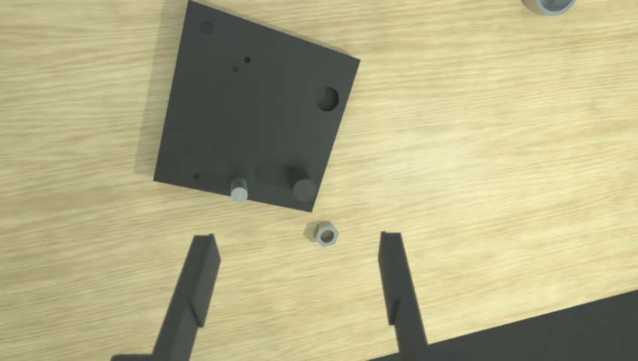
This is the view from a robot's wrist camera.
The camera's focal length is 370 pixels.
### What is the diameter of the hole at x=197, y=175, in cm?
0.6 cm

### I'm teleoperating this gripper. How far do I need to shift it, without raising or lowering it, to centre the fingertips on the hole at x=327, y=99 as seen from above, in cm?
7.9 cm

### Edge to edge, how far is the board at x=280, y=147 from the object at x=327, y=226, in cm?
2.4 cm

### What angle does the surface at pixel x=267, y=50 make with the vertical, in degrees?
90 degrees

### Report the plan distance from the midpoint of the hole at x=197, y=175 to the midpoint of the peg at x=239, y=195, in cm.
4.2 cm

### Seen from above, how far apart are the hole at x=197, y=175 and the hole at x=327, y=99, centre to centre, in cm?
15.4 cm

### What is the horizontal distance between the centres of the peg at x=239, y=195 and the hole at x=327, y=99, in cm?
12.8 cm

